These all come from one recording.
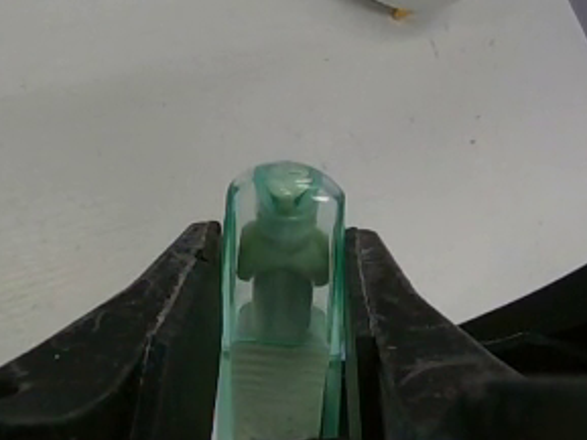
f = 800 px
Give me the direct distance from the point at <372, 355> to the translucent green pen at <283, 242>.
It's about 5.8 centimetres.
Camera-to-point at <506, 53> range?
The depth is 56.9 centimetres.
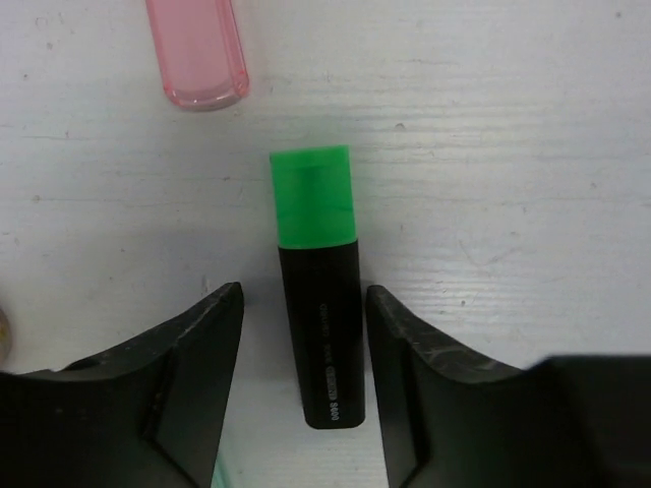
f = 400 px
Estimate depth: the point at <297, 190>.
13.0 centimetres from the camera.
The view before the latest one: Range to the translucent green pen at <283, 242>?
The translucent green pen at <283, 242> sits about 14.5 centimetres away.
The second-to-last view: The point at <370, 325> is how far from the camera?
I'd say 9.8 centimetres.
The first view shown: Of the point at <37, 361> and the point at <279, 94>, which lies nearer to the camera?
That's the point at <37, 361>.
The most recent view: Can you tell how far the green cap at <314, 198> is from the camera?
Looks like 13.0 centimetres.
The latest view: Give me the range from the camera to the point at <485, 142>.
Somewhere near 13.9 centimetres.
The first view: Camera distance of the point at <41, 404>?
It's roughly 7.2 centimetres from the lens.
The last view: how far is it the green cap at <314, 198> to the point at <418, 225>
I get 4.2 centimetres.
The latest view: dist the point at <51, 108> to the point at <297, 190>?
Roughly 9.3 centimetres.
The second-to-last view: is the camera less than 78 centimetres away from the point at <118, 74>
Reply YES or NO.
YES
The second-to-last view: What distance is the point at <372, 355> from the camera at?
8.9 centimetres from the camera.
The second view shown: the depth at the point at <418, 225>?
The depth is 14.6 centimetres.
